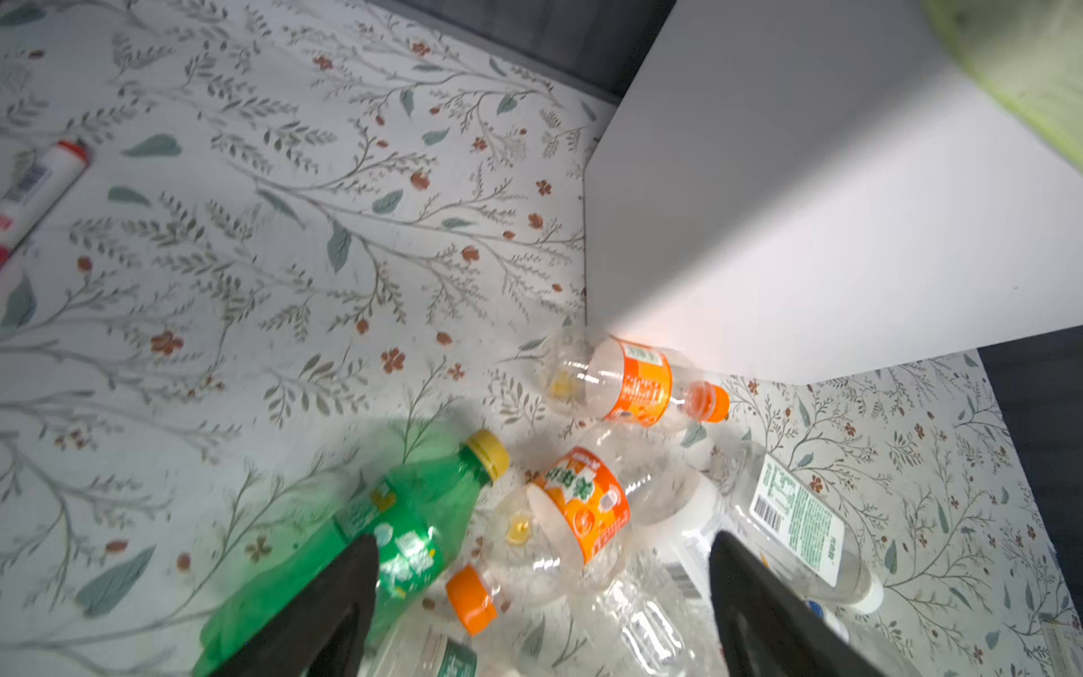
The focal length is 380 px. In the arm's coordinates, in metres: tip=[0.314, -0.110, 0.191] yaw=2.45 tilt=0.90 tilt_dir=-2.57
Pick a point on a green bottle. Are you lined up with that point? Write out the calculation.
Green bottle: at (415, 511)
Going straight down, the gripper lands at: (453, 529)
Offset right in the picture ≈ -0.022 m
Offset up in the picture ≈ 0.009 m
Picture right, in the arm's axes = (cos(yaw), sin(yaw)) = (cos(2.45), sin(2.45)) = (-0.770, 0.638)
Picture up, in the arm's axes = (-sin(yaw), cos(yaw)) = (-0.638, -0.770)
Move = offset right · picture right + offset up · picture up = -0.022 · (-0.770, 0.638) + 0.009 · (-0.638, -0.770) = (0.011, -0.021) m
Target = tip + move = (0.314, -0.110) + (0.011, -0.021) = (0.325, -0.131) m
Length of the move = √(0.011² + (-0.021)²) = 0.024 m
Lined up (within 0.02 m)? 0.024 ≥ 0.02, so no
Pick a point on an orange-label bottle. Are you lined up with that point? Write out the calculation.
Orange-label bottle: at (581, 485)
Going straight down, the gripper lands at: (453, 529)
Offset right in the picture ≈ 0.074 m
Offset up in the picture ≈ 0.021 m
Picture right, in the arm's axes = (cos(yaw), sin(yaw)) = (cos(2.45), sin(2.45)) = (-0.770, 0.638)
Picture up, in the arm's axes = (-sin(yaw), cos(yaw)) = (-0.638, -0.770)
Move = offset right · picture right + offset up · picture up = 0.074 · (-0.770, 0.638) + 0.021 · (-0.638, -0.770) = (-0.070, 0.031) m
Target = tip + move = (0.314, -0.110) + (-0.070, 0.031) = (0.244, -0.079) m
Length of the move = √((-0.070)² + 0.031²) = 0.077 m
Lined up (within 0.02 m)? 0.077 ≥ 0.02, so no
